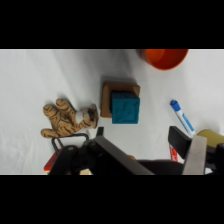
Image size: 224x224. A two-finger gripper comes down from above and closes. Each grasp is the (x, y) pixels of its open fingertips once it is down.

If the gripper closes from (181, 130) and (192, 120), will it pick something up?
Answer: Yes

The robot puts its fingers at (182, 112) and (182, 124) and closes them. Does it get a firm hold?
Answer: No

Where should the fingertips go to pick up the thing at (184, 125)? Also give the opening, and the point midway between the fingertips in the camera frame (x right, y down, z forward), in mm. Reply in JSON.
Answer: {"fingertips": [[176, 122], [188, 114]], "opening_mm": 39, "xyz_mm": [204, 15, 351]}

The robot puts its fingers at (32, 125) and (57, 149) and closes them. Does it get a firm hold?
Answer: No

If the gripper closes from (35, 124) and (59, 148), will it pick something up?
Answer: No

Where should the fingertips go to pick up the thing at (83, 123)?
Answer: [[74, 136], [77, 106]]

